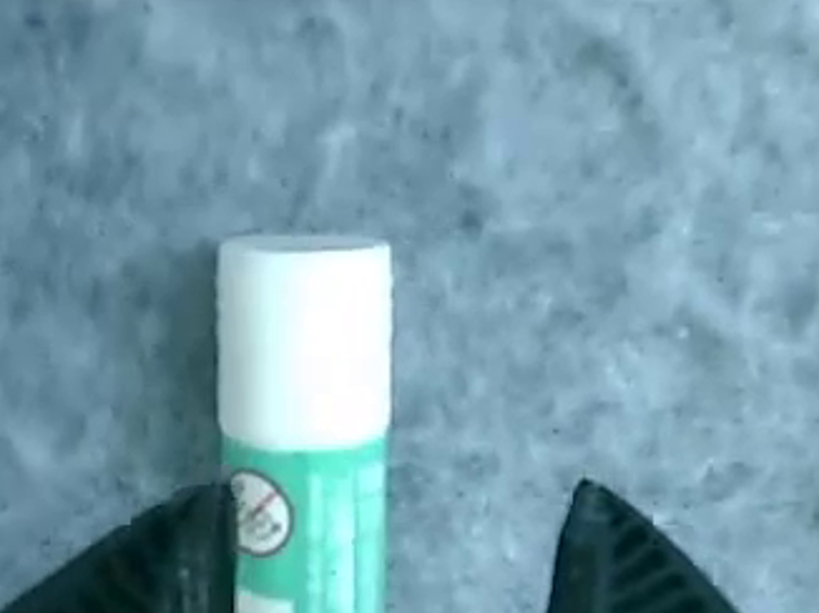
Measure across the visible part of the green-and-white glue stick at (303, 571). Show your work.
Physical span ≈ 1.7 cm
Edges: (234, 571), (385, 571)
Apparent span = 385 − 234 = 151 px
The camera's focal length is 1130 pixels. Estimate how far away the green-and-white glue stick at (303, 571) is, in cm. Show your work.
Distance from the camera = focal length × physical span / apparent span = 1130 × 1.7 / 151 = 12.7 cm
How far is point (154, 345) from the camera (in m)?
0.139
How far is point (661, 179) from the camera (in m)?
0.138
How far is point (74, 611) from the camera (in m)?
0.102
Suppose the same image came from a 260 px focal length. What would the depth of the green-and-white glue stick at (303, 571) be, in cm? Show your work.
Distance from the camera = focal length × physical span / apparent span = 260 × 1.7 / 151 = 2.9 cm
